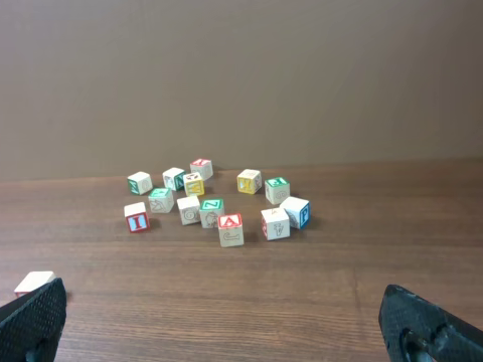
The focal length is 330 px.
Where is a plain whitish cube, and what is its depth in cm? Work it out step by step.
Position in the image: (277, 227)
Edge pixels: (274, 208), (276, 238)
Size in the image = √((276 - 274)² + (238 - 208)²) = 30 px
Physical size ≈ 3.9 cm
Distance from the camera = focal length × physical size / size in the image = 330 × 3.9 / 30 = 42.9 cm
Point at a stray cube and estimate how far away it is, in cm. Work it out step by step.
Position in the image: (297, 206)
Edge pixels: (290, 196), (305, 224)
Size in the image = √((305 - 290)² + (224 - 196)²) = 32 px
Physical size ≈ 4.4 cm
Distance from the camera = focal length × physical size / size in the image = 330 × 4.4 / 32 = 45.4 cm
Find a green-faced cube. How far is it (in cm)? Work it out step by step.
Position in the image: (211, 209)
Edge pixels: (211, 199), (211, 227)
Size in the image = 227 - 199 = 28 px
Physical size ≈ 4.0 cm
Distance from the camera = focal length × physical size / size in the image = 330 × 4.0 / 28 = 47.1 cm
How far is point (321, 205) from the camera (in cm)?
48.7
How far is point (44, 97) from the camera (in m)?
0.63
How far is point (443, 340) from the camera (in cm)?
6.9
